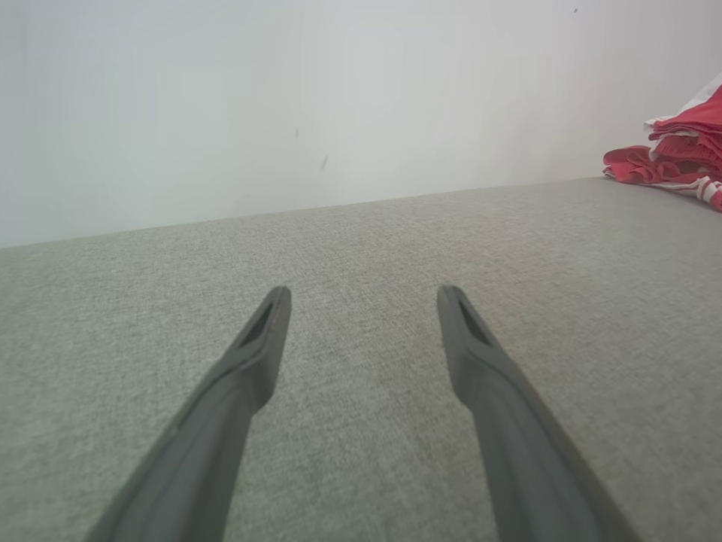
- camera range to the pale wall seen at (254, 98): 16.1 in
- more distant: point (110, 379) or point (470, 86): Point (470, 86)
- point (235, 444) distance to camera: 2.8 in
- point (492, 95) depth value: 20.9 in
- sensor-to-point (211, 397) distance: 2.7 in
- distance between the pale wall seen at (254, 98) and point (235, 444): 16.5 in
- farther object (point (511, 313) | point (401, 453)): Point (511, 313)
